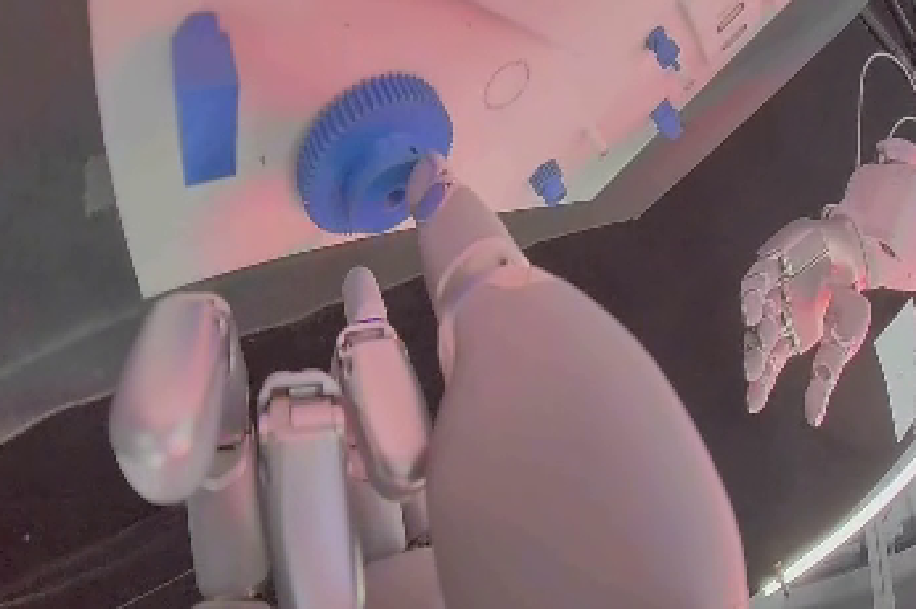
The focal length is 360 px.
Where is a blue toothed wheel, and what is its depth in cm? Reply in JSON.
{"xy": [358, 160], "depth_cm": 11.1}
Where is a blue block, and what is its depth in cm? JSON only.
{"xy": [202, 67], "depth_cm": 5.1}
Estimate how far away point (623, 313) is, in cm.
98.1
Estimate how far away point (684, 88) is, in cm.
24.4
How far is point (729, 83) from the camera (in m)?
0.29
